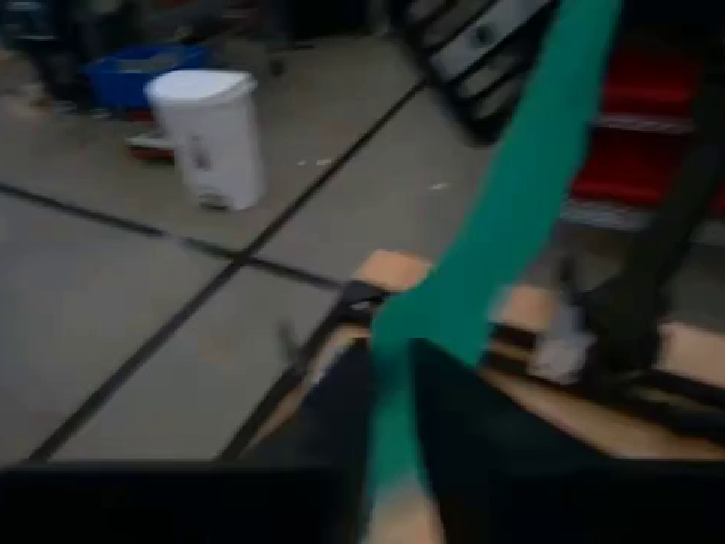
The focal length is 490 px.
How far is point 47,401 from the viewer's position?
5.387 ft

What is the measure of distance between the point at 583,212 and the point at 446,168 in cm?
96.5

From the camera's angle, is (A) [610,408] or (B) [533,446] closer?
(B) [533,446]

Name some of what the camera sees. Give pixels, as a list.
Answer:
- strip (524, 168)

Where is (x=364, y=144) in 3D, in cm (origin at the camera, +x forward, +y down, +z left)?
(296.8, -77.2, -1.0)

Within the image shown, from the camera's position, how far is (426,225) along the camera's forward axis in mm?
2277

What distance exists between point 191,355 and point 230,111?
3.591 feet

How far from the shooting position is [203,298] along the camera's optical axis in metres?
1.989

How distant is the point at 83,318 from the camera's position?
1950 mm

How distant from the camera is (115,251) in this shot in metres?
2.285

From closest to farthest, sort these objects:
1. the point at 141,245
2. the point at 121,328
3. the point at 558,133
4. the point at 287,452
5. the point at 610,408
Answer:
the point at 287,452
the point at 558,133
the point at 610,408
the point at 121,328
the point at 141,245

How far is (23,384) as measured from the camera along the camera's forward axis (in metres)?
1.704

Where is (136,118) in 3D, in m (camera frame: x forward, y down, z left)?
(3.332, -1.064, 1.570)

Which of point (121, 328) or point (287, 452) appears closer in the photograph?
point (287, 452)

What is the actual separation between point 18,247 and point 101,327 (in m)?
0.894

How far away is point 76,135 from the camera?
3.343 m

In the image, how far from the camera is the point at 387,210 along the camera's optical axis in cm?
239.9

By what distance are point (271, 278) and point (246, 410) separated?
2.130ft
